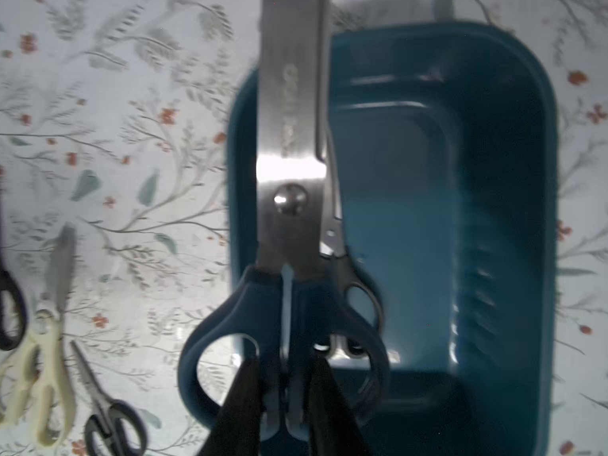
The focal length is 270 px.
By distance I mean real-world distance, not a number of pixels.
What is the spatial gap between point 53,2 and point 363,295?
0.35 metres

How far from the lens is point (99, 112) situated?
21.9 centimetres

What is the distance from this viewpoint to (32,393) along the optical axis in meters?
0.25

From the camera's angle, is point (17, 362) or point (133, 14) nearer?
point (133, 14)

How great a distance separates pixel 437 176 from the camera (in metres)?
0.20

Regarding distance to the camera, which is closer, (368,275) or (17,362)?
(368,275)

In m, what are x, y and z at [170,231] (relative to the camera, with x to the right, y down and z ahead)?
(-0.116, 0.003, 0.224)

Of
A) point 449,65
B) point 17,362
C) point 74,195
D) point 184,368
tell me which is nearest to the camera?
point 184,368

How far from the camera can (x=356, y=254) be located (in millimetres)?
215

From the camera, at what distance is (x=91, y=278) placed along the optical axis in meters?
0.23

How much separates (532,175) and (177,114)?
24.5 centimetres

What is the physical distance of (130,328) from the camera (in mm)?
237

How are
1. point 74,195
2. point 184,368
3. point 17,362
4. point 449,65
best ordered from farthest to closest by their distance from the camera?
point 17,362 → point 74,195 → point 449,65 → point 184,368

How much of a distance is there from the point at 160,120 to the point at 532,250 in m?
0.27

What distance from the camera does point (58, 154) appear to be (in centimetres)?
22.6

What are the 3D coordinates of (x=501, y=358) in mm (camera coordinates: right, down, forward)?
(122, 76, 177)

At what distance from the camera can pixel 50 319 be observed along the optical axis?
0.791ft

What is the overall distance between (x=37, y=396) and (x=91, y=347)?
0.254 ft

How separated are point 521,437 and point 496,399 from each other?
0.02 m

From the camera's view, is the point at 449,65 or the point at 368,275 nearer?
the point at 449,65

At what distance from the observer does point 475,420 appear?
19.7cm

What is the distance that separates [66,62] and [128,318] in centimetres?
21.8

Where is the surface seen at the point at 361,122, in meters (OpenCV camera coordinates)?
(0.043, -0.075, 0.204)
